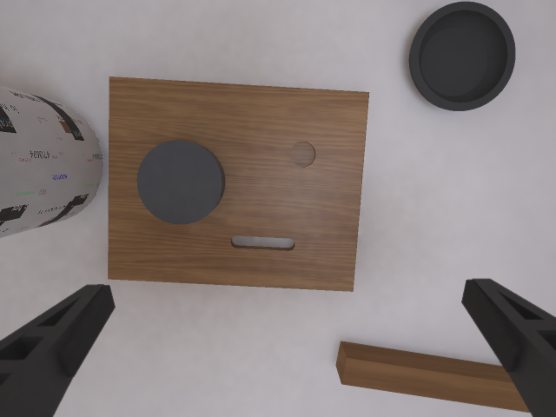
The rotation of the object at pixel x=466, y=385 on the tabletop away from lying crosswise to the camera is 10 deg.
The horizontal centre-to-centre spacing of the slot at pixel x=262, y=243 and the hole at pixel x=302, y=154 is 5.8 centimeters.
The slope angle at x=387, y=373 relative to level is 0 deg.
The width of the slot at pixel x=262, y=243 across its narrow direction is 0.8 centimeters.
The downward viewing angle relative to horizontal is 83 deg.
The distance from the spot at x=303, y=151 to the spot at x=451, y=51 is 10.4 centimeters.
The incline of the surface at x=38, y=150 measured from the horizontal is 90 deg.
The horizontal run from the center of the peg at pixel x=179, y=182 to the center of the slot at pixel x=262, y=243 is 5.9 centimeters.
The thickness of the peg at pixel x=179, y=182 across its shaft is 4.7 centimeters.
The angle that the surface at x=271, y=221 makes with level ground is 0 deg.
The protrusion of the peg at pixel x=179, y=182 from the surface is 1.6 centimeters.
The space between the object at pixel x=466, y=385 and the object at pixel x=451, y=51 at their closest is 15.2 centimeters.
